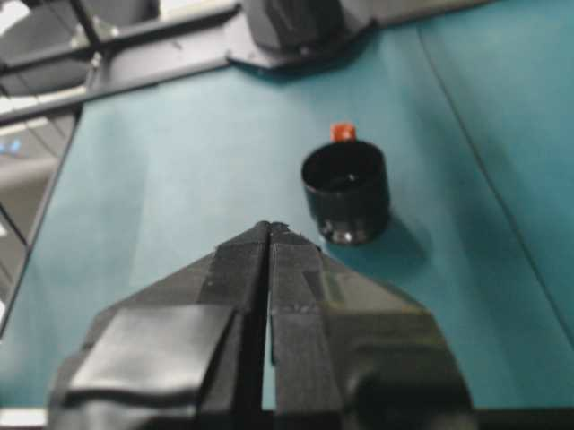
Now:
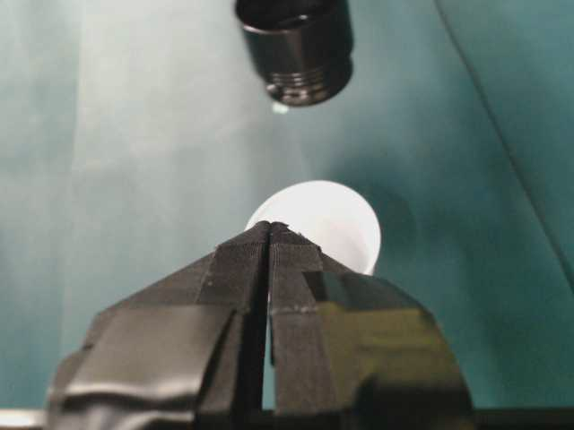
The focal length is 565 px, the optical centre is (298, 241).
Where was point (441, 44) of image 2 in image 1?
[477, 186]
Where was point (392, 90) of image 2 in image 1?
[431, 226]
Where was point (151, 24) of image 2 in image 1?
[211, 158]
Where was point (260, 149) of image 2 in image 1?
hidden
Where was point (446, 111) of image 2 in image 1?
[482, 247]
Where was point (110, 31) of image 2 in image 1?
[174, 163]
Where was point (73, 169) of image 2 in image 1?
[130, 284]
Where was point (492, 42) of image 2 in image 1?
[525, 186]
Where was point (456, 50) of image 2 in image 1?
[491, 192]
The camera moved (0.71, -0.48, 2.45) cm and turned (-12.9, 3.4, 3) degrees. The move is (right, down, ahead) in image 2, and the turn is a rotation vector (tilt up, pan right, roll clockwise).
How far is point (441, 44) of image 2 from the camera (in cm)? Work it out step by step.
Match in image 1: (477, 186)
Lens distortion: small
Corrected for the turn = (477, 186) rotated by (12.9, -3.4, -3) degrees = (442, 46)
Shift in y = 46 − 44 = 2 px, too small to triangulate
Depth ≈ 46.4 cm
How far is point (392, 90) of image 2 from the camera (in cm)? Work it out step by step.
Match in image 1: (431, 226)
Lens distortion: small
Corrected for the turn = (431, 226) rotated by (12.9, -3.4, -3) degrees = (395, 90)
Shift in x = 395 − 392 = 3 px, too small to triangulate
Depth ≈ 44.9 cm
